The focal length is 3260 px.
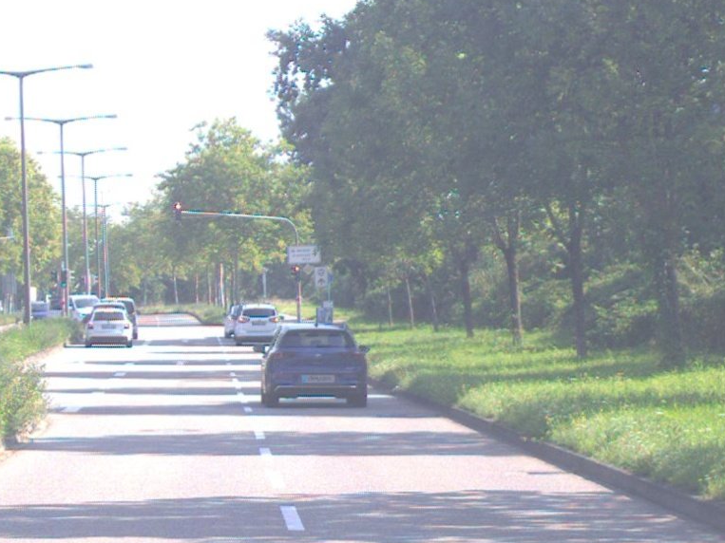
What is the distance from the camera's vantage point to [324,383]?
5465 cm

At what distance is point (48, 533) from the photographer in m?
22.5

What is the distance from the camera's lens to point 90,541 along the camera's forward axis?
21.5 meters

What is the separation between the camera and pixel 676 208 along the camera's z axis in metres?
56.6

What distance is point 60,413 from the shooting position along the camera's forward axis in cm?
4353

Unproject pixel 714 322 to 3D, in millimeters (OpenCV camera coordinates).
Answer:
(7298, 1050, 67894)

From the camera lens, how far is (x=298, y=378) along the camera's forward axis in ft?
180

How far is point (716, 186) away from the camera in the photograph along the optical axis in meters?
54.9

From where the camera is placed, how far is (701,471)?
2680 cm

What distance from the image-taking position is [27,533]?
22533mm
